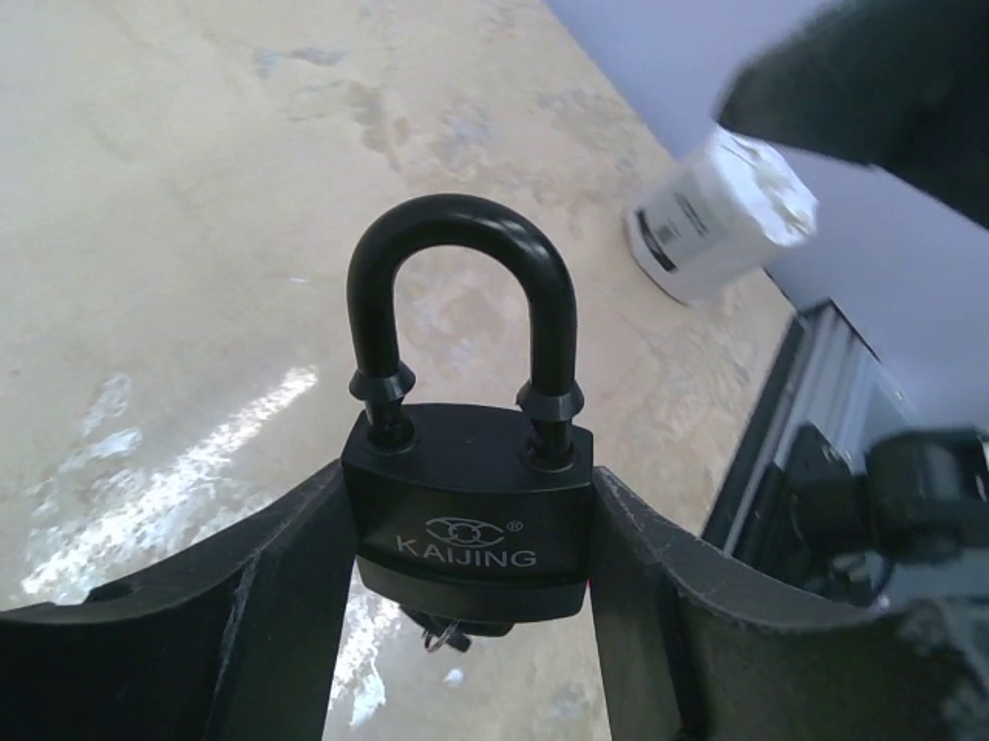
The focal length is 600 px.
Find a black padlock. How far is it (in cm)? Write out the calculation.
Pixel: (472, 500)
Opposite edges: (365, 409), (580, 409)
Size in pixels = 580 - 365 = 215 px
Actual size ≈ 4.3 cm
Depth = focal length · actual size / size in pixels = 600 · 4.3 / 215 = 12.0 cm
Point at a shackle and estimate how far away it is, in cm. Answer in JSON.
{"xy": [472, 223], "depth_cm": 9.5}
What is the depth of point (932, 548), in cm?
40.1
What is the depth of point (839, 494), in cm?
46.5
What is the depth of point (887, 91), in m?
0.148
